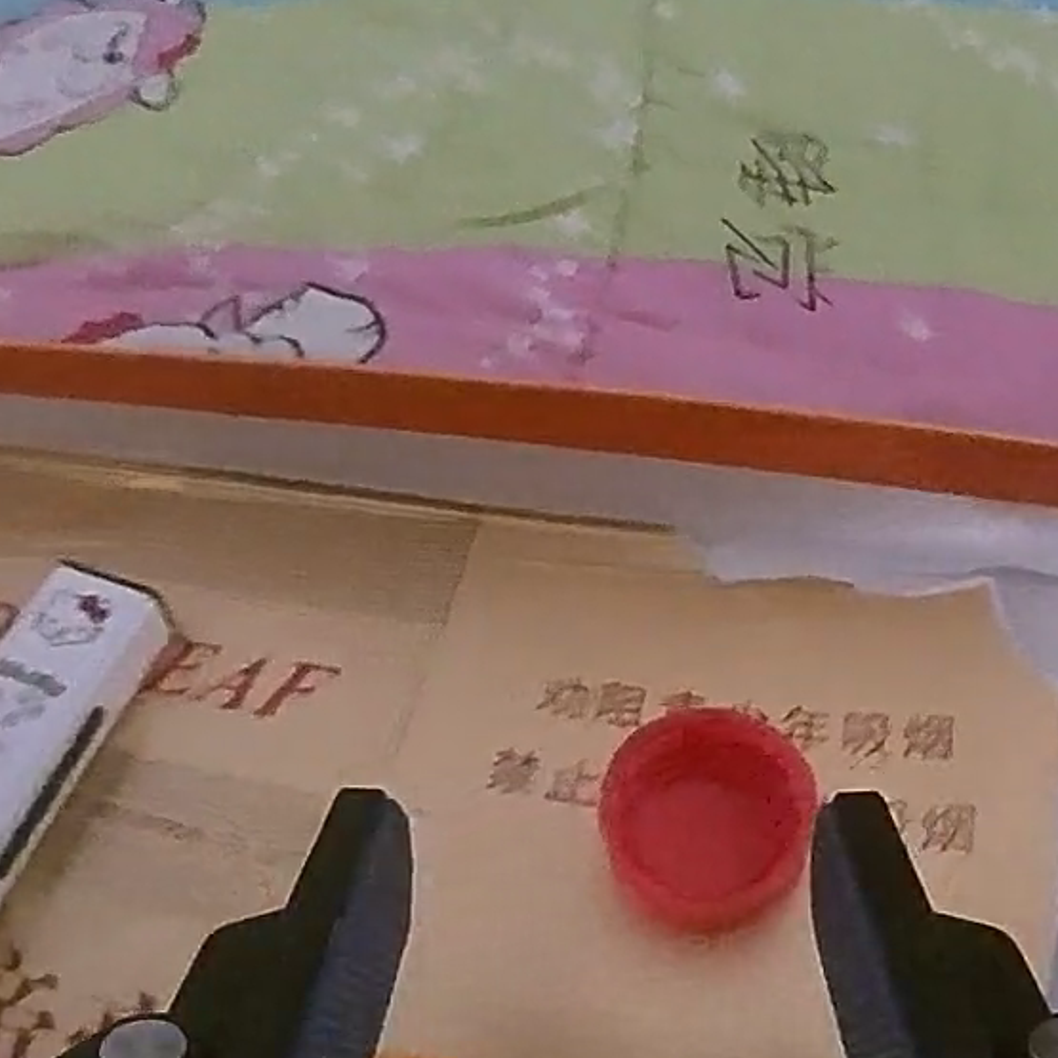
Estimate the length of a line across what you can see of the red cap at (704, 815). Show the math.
True size: about 3.2 cm
Opposite edges: (680, 931), (727, 709)
Apparent size = sqrt((727 - 680)^2 + (931 - 709)^2) = 227 px
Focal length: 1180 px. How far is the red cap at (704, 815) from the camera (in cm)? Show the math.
Distance = focal length * true size / apparent size = 1180 * 3.2 / 227 = 16.6 cm
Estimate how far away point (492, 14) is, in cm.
31.8
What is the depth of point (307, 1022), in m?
0.083
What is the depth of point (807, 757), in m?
0.171
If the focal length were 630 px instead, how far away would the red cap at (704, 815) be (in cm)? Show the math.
Distance = focal length * true size / apparent size = 630 * 3.2 / 227 = 8.9 cm
